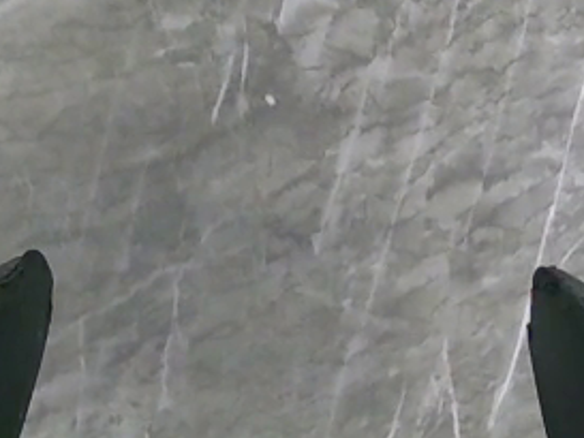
### Determine whether the spot at pixel (63, 174) is positioned at a distance of less than 400mm from the camera. Write 1 for yes and 0 for no.
1

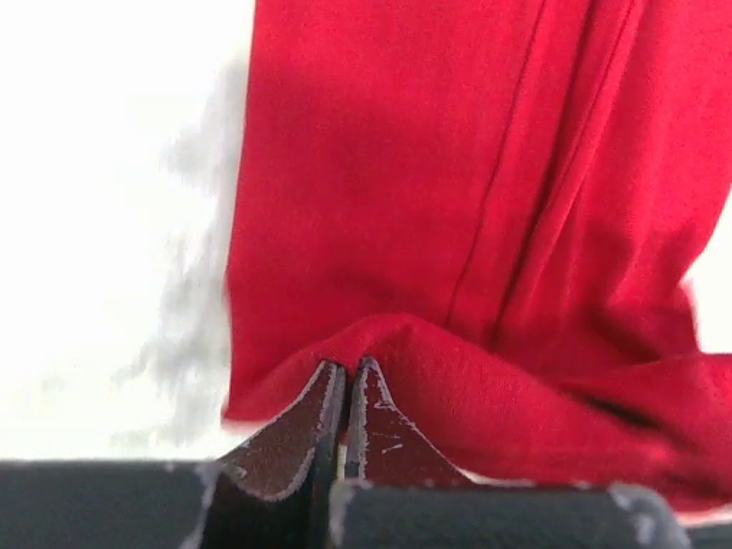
### Determine whether the spot at pixel (336, 373) is positioned at a distance of less than 61mm from the camera. Write 1 for yes and 0 for no.
0

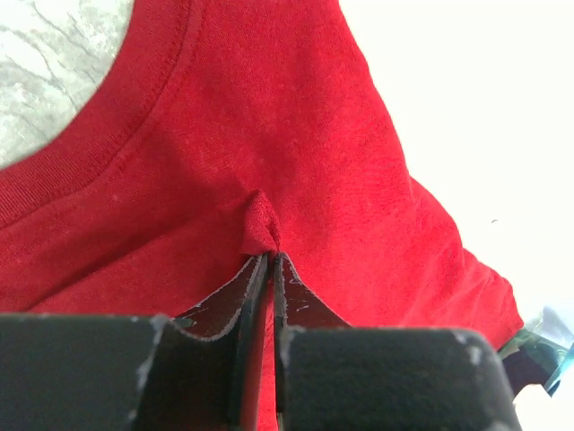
### Determine whether the spot at pixel (98, 205) is positioned at a distance of less than 240mm from the camera. Write 1 for yes and 0 for no.
1

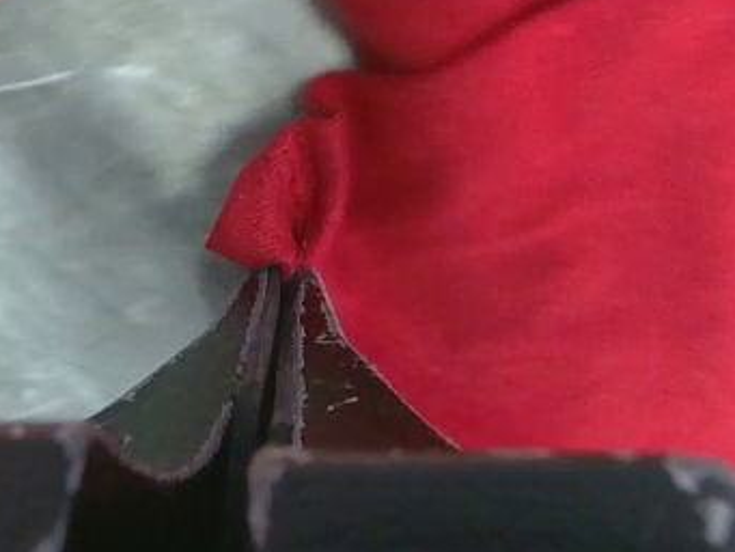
### Determine whether the spot at pixel (292, 434) is positioned at a distance of less than 110mm from the camera. Write 1 for yes and 0 for no.
1

